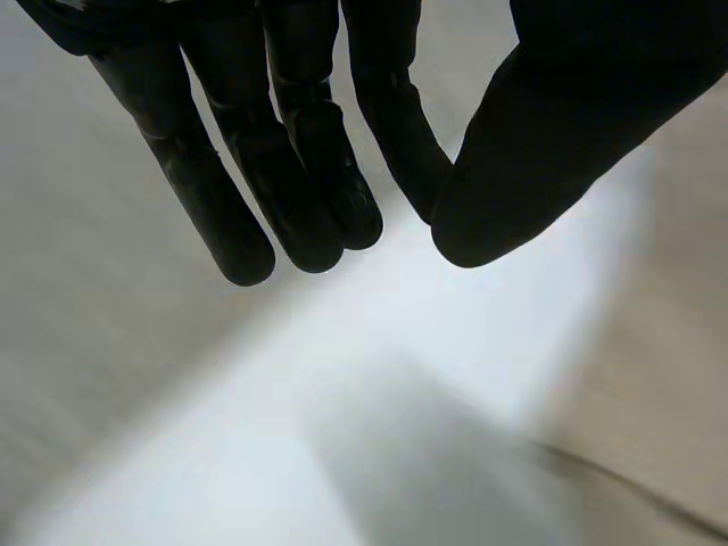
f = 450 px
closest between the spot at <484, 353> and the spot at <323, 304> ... The spot at <484, 353>.
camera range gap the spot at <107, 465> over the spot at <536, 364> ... 12.6 centimeters.
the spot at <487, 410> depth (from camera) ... 34.6 centimeters.
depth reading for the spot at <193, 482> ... 40.1 centimeters.
